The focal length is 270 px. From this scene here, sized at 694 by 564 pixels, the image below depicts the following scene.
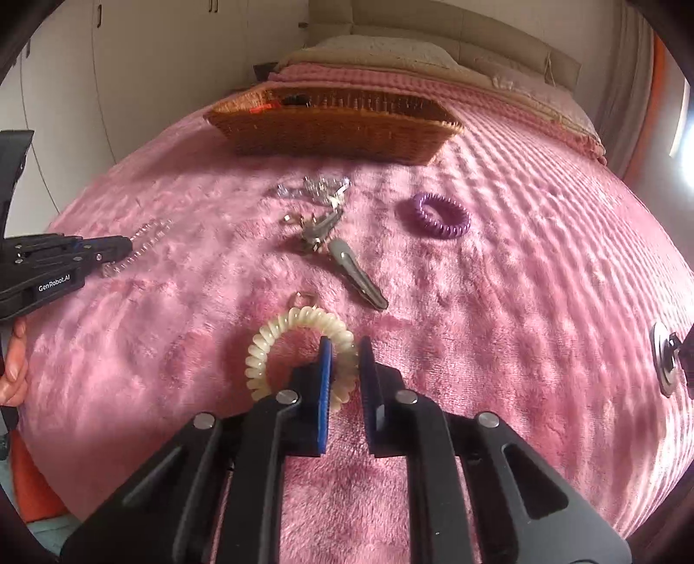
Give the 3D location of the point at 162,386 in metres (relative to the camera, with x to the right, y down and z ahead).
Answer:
(-0.096, 0.055, 0.108)

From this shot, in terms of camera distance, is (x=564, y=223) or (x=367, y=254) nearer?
(x=367, y=254)

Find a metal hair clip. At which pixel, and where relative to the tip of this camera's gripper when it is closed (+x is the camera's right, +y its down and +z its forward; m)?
[356,273], offset (0.005, -0.042, 0.034)

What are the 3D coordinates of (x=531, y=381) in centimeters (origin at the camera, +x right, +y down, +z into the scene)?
(10.8, 5.8, 12.1)

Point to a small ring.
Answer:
(307, 296)

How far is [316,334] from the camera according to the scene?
0.454ft

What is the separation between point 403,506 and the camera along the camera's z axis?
83 mm

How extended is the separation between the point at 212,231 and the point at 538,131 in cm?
117.4

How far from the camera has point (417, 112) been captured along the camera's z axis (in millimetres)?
341

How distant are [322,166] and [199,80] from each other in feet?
5.141

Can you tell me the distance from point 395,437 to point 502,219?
23.3cm

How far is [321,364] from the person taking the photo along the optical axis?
0.099 m

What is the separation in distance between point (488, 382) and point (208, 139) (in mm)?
448

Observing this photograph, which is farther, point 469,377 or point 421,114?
point 421,114

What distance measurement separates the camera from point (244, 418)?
72 mm

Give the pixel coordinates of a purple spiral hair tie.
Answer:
(440, 215)

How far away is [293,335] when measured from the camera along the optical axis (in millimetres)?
137

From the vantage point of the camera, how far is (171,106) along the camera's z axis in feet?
3.115

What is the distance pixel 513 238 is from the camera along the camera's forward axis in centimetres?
20.5

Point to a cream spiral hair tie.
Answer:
[277, 342]

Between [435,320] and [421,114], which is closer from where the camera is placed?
[435,320]

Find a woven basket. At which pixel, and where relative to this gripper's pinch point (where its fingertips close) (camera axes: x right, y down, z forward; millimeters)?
(329, 129), offset (-18, -190, 110)
